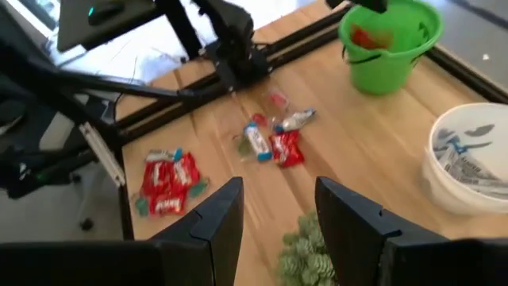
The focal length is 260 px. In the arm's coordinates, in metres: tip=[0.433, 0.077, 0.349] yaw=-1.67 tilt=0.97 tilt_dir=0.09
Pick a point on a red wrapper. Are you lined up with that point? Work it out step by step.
Red wrapper: at (288, 156)
Spot straight below the gripper: (320, 264)
Offset right in the image ≈ -0.044 m
Offset up in the image ≈ 0.215 m
Image right, in the arm's axes = (cos(yaw), sin(yaw)) = (cos(-1.67), sin(-1.67)) = (-0.099, -0.995)
Image up, in the arm's axes = (-sin(yaw), cos(yaw)) = (0.995, -0.099)
Move = offset right × image right + offset up × image up = -0.044 × (-0.099, -0.995) + 0.215 × (0.995, -0.099) = (0.218, 0.022) m
New position = tip + move = (0.433, 0.077) + (0.218, 0.022) = (0.651, 0.099) m
Distance to move = √(0.218² + 0.022²) = 0.219 m
Lined up (within 0.02 m)? 0.219 ≥ 0.02, so no
